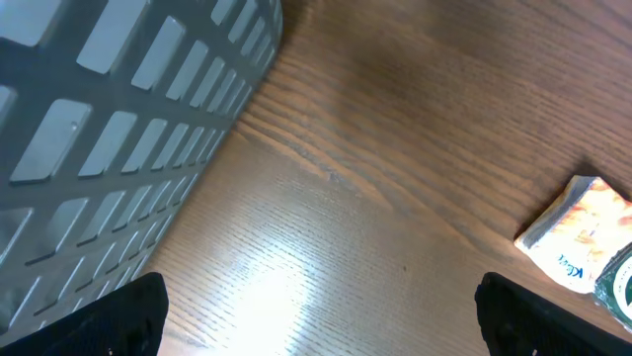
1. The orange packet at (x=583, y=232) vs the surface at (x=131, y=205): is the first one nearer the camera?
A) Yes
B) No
B
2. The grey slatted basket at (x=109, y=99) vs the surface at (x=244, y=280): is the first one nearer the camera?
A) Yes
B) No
A
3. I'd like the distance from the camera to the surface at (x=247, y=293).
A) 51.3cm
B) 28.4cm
B
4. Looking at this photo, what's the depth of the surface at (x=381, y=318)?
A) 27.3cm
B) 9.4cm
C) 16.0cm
A
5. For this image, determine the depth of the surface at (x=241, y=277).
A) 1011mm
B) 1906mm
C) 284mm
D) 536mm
C
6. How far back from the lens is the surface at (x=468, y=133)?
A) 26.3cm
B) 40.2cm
A
